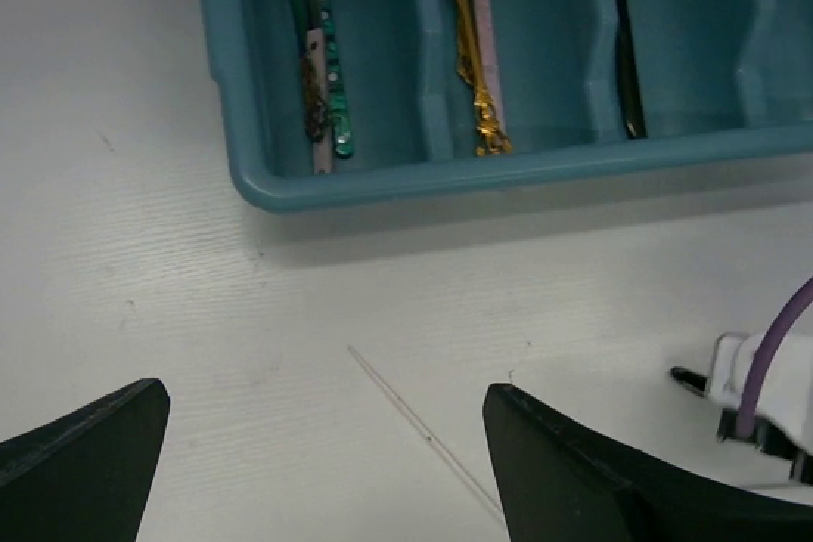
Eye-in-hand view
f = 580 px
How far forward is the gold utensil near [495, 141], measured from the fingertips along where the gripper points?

It's 0.296 m.

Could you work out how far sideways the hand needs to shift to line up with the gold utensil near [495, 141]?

0.113 m to the right.

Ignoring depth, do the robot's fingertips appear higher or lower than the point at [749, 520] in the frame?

In the frame, the robot's fingertips appear higher than the point at [749, 520].

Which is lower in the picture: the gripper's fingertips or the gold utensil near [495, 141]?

In the picture, the gripper's fingertips appear lower than the gold utensil near [495, 141].

